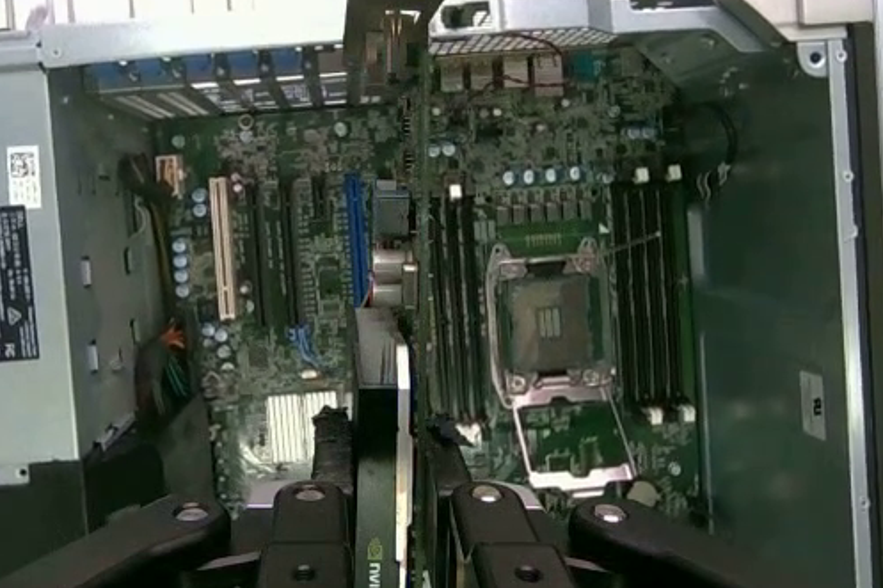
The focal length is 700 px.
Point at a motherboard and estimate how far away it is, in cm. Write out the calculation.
Pixel: (528, 171)
Opposite edges: (177, 304), (686, 276)
Apparent span = √((686 - 177)² + (304 - 276)²) = 510 px
True span ≈ 31.7 cm
Depth = focal length · true span / apparent span = 700 · 31.7 / 510 = 43.5 cm
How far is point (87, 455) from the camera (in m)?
0.296
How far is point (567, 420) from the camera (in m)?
0.437
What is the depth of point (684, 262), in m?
0.436
